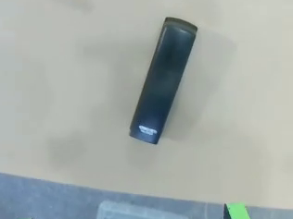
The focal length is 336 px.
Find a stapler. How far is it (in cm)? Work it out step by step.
Position in the image: (162, 80)
Edge pixels: (146, 75), (178, 85)
Apparent size = sqrt((178 - 146)^2 + (85 - 75)^2) = 34 px
True size ≈ 2.9 cm
Distance from the camera = focal length * true size / apparent size = 336 * 2.9 / 34 = 28.7 cm
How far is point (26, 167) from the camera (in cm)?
38.6
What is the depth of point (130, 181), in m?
0.368
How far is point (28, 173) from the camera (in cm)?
38.7
